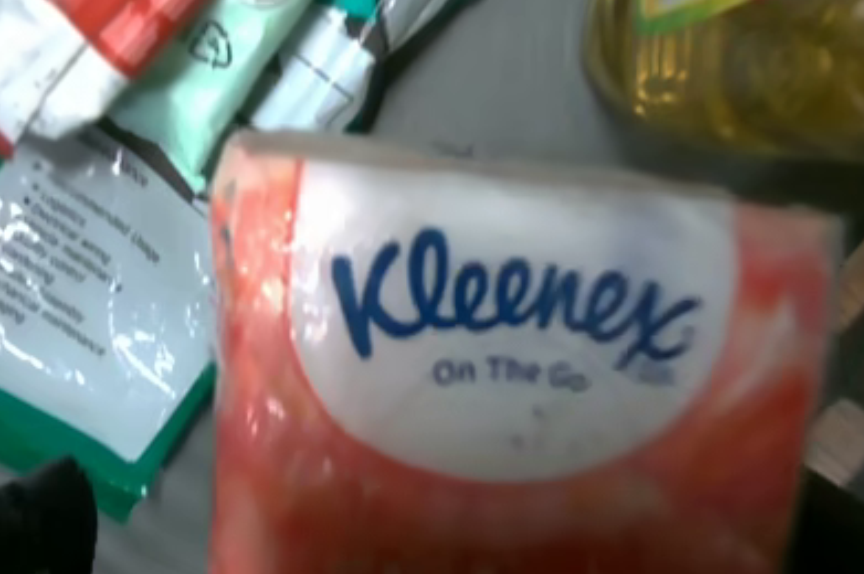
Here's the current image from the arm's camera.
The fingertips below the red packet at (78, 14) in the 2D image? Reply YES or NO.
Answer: YES
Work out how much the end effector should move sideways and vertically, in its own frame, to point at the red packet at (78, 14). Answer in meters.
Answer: left by 0.059 / up by 0.053
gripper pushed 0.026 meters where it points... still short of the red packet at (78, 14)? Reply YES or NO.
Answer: YES
